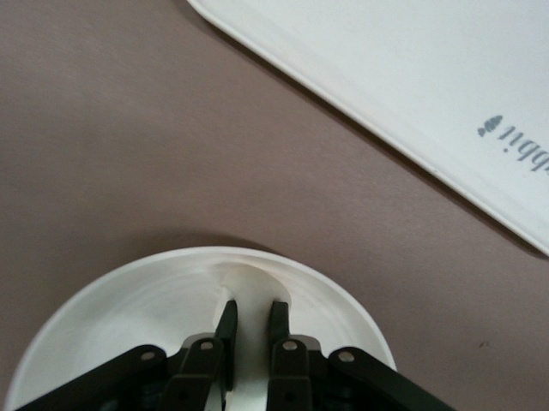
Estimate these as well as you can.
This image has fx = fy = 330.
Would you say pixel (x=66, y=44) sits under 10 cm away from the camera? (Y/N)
N.
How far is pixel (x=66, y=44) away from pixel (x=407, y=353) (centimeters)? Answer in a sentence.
The distance is about 25.0 cm.
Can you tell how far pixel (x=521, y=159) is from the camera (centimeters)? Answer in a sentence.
The depth is 19.1 cm.
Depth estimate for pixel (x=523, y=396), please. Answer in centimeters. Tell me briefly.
About 21.5 cm.
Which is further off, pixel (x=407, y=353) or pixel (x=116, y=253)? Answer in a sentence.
Pixel (x=407, y=353) is farther.
